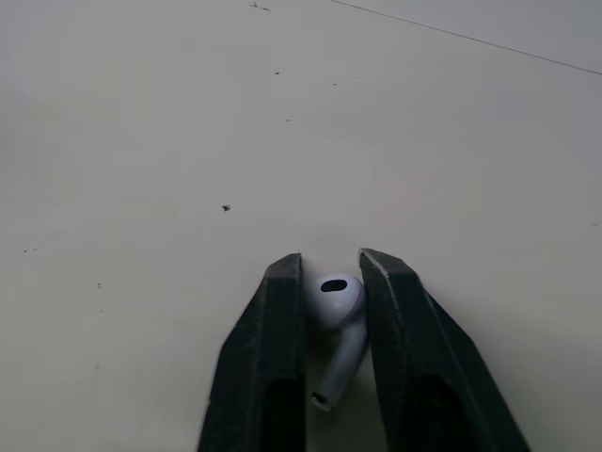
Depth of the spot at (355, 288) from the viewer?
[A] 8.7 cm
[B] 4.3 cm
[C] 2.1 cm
A
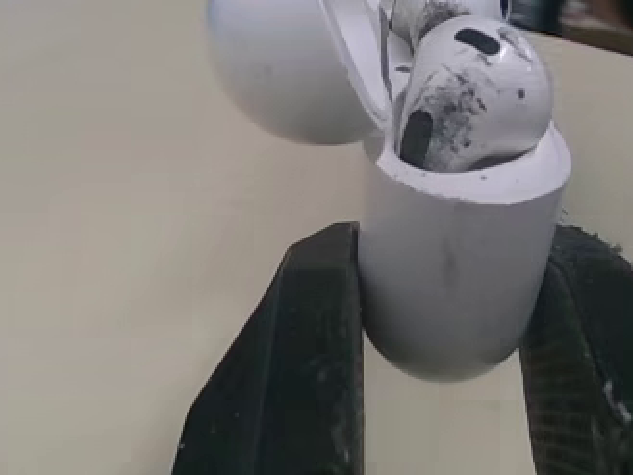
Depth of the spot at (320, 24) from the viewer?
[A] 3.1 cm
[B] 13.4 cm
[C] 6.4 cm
C
